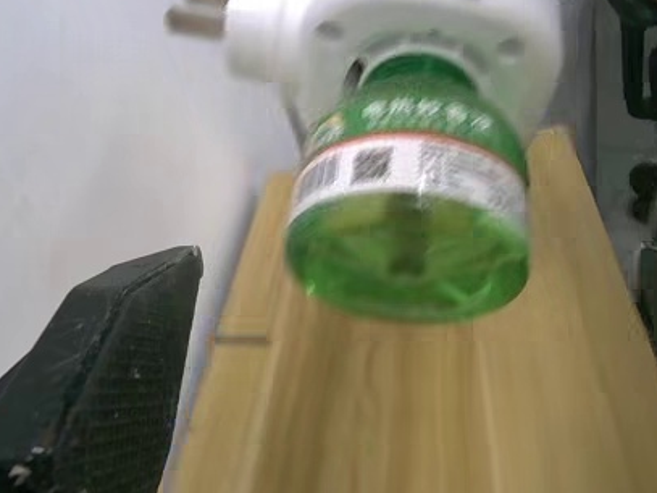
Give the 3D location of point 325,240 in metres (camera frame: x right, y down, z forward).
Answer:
(0.000, -0.001, 0.094)

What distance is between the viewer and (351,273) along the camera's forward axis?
0.325 ft

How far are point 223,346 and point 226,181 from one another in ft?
0.495

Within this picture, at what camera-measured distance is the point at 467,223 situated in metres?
0.089

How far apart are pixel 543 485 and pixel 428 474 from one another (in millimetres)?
62

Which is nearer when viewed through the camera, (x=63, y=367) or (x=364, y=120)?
(x=63, y=367)

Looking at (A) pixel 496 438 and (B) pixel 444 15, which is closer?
(B) pixel 444 15

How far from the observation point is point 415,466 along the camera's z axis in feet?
1.191

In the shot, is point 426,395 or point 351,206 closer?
point 351,206

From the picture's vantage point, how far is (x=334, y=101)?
0.405ft

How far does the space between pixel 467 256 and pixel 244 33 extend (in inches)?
2.42

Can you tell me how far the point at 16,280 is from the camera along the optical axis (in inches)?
12.34

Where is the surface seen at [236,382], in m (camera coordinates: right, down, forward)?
(-0.063, 0.094, 0.452)

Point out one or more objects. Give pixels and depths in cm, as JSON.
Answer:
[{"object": "bottle", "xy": [410, 204], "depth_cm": 8.7}]

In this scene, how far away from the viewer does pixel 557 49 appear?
0.111 meters

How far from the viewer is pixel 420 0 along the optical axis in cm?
10.5

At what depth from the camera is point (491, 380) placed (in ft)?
1.284

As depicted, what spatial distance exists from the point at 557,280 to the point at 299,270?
1.237ft
